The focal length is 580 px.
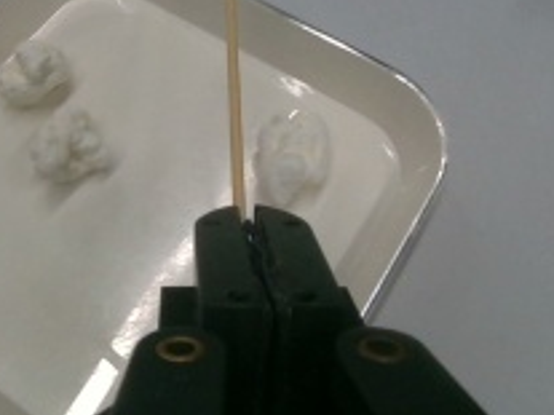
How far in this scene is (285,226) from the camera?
0.340ft

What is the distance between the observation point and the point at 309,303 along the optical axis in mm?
80

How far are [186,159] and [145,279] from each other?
0.136ft

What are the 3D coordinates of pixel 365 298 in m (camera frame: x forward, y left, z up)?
(0.159, -0.023, -0.024)

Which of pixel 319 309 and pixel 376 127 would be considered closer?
pixel 319 309

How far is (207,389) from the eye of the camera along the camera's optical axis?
6.4 cm

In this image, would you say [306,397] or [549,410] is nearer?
[306,397]

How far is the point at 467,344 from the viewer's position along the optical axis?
0.171 metres

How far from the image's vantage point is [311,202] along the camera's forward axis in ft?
0.595

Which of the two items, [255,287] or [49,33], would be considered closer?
[255,287]

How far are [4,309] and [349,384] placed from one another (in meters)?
0.119

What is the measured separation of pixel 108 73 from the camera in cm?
19.1

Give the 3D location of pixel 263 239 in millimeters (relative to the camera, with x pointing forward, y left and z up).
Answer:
(99, 3, -5)

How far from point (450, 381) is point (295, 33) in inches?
5.67

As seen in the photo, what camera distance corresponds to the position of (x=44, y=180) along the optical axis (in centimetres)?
17.0

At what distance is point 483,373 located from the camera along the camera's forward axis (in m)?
0.168

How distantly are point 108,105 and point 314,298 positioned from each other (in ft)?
0.420
